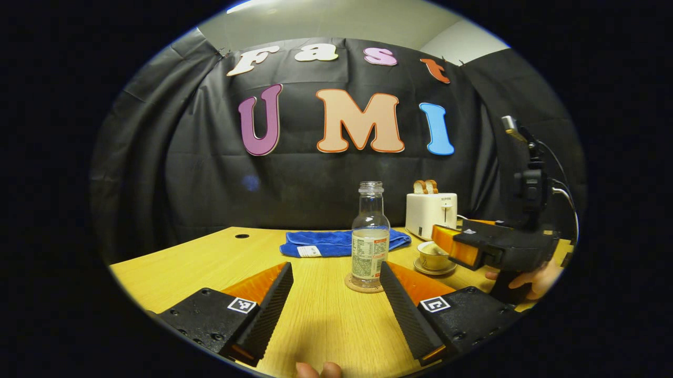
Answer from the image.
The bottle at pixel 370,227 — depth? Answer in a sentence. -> From the viewpoint of this photo, the bottle at pixel 370,227 is 0.228 metres away.
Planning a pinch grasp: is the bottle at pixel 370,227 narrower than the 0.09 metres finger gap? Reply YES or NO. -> YES
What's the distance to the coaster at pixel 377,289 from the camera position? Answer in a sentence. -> The coaster at pixel 377,289 appears at a camera distance of 0.224 metres.
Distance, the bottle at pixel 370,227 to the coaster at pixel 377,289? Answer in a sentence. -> The straight-line distance between the bottle at pixel 370,227 and the coaster at pixel 377,289 is 0.125 metres.
